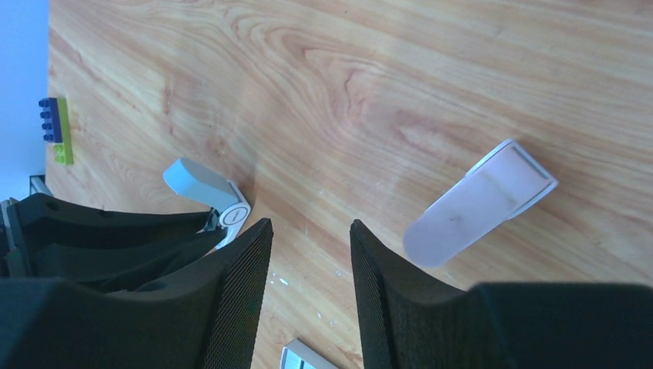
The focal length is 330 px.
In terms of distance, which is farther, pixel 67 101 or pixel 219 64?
pixel 67 101

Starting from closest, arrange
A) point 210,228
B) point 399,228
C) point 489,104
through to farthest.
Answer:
point 489,104
point 399,228
point 210,228

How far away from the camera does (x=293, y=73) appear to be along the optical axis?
0.228 meters

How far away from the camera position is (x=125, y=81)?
365mm

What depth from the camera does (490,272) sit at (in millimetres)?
170

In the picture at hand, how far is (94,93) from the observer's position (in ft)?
1.372

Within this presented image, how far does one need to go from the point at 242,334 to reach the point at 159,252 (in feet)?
0.531

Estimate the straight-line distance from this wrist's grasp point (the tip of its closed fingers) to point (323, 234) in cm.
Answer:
8.3

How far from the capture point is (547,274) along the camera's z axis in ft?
0.508

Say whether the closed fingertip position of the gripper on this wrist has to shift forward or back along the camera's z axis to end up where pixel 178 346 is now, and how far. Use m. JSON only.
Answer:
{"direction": "back", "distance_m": 0.092}

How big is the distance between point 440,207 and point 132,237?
0.209 meters

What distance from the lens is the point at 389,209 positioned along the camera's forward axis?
0.199 m

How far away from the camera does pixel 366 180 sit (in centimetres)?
20.5

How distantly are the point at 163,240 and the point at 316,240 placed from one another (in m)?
0.118

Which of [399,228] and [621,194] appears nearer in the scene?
[621,194]

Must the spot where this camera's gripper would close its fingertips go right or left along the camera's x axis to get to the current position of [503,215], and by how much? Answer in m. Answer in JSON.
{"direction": "right", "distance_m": 0.078}

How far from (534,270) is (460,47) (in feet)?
0.379

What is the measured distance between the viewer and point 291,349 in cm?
25.0

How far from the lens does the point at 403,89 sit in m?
0.184

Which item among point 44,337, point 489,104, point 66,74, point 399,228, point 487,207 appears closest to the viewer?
point 44,337

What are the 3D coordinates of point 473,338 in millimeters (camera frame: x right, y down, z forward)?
(15, 16, 34)

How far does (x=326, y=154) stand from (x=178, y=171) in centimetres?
9.5

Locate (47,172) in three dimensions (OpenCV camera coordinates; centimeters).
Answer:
(-47.7, -1.7, 56.6)

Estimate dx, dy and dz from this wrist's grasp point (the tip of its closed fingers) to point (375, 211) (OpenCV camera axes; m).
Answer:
(0.038, -0.001, 0.055)

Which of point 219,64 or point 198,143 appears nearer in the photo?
point 219,64

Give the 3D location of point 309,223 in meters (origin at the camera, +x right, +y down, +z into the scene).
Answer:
(-0.010, 0.029, 0.237)

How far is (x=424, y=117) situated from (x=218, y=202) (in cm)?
15.0
